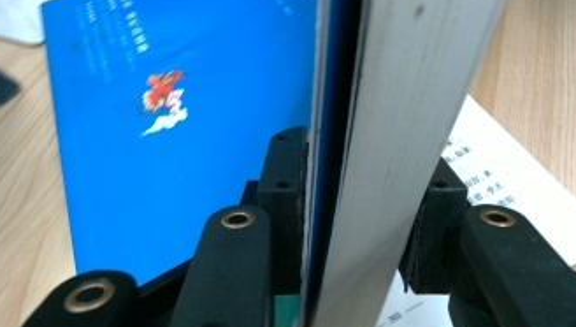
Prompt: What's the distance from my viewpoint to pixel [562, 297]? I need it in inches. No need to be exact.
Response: 2 in

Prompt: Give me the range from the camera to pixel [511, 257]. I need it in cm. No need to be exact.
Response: 6 cm

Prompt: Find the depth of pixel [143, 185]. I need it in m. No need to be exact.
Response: 0.16 m

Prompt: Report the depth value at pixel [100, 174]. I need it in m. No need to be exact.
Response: 0.17 m

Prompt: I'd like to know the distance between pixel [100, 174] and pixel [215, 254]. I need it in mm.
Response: 123 mm

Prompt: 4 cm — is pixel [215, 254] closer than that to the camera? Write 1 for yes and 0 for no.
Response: 0

